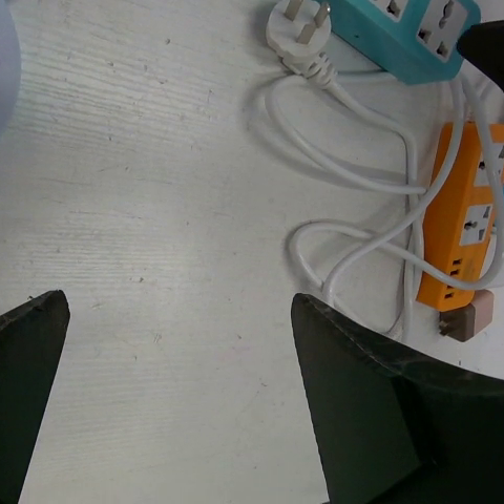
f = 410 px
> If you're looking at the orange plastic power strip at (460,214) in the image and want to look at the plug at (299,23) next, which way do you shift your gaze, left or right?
left
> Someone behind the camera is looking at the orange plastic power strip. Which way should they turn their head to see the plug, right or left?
left
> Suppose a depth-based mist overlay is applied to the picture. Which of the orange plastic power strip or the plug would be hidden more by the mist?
the orange plastic power strip
